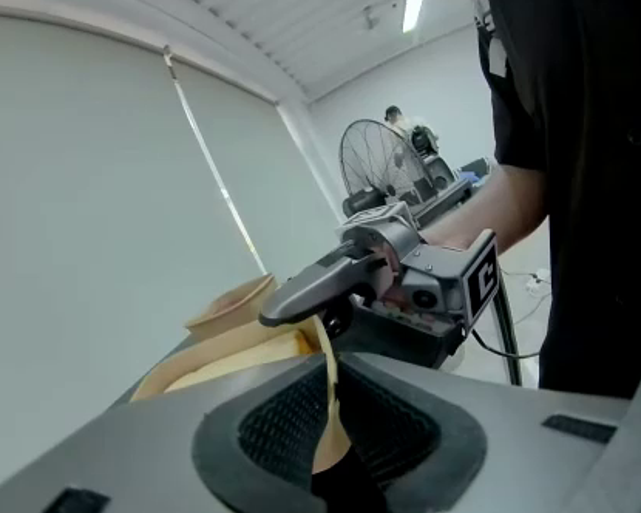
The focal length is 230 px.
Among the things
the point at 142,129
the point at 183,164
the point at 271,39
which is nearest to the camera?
the point at 142,129

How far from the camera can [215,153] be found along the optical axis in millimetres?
1300

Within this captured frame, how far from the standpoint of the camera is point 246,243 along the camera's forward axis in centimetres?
132.5

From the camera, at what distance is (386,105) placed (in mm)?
3056

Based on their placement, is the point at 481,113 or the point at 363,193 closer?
the point at 363,193

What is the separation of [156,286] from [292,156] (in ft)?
6.872

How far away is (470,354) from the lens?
3.946 feet

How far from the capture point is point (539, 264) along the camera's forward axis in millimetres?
1453

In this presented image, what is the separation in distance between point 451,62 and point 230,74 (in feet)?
10.810

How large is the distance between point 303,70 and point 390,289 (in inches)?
139.56

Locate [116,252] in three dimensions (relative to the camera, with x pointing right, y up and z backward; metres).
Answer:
(-0.698, 0.003, -0.655)

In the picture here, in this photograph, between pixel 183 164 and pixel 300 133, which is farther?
pixel 300 133

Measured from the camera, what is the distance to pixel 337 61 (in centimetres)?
269.1

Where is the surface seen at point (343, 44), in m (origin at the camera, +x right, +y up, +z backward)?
(0.275, 2.739, -2.307)

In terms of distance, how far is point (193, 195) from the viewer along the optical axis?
1.063 m

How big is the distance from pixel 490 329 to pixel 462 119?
10.612 feet

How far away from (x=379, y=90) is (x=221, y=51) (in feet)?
8.297

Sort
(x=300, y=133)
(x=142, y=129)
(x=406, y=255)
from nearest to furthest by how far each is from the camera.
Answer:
(x=406, y=255) < (x=142, y=129) < (x=300, y=133)

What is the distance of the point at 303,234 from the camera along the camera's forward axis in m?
2.042

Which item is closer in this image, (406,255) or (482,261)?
(482,261)

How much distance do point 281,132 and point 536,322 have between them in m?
2.904

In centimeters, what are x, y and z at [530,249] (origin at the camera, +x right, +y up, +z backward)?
(188.3, 3.4, -164.4)

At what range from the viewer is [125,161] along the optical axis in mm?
750
